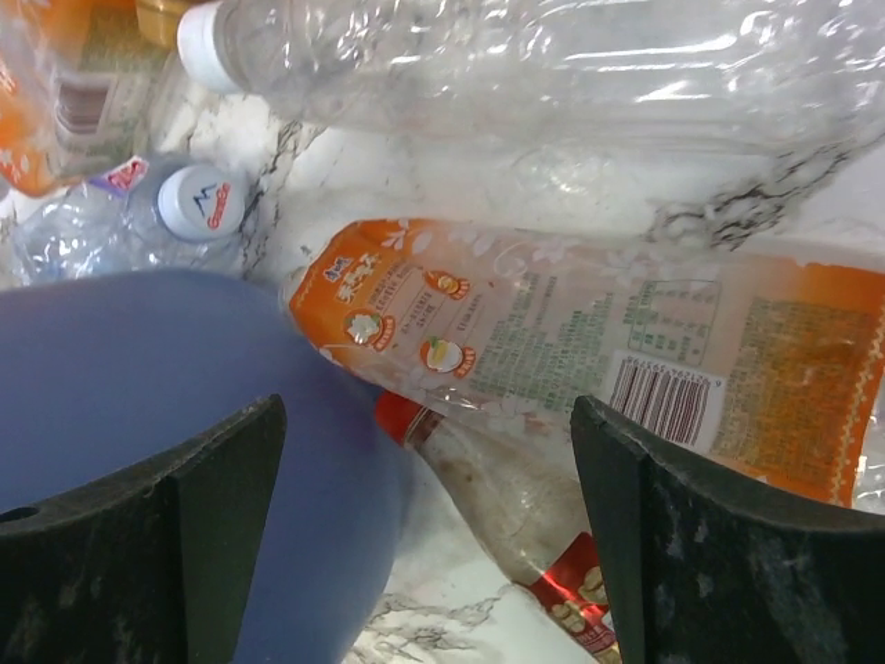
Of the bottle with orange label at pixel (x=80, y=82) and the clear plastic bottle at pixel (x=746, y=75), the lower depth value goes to the clear plastic bottle.
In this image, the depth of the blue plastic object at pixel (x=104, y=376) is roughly 6.5 in.
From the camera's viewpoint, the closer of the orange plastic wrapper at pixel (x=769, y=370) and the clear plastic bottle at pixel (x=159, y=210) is the orange plastic wrapper.
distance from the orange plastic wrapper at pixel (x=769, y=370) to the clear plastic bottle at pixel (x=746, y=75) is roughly 3.3 in
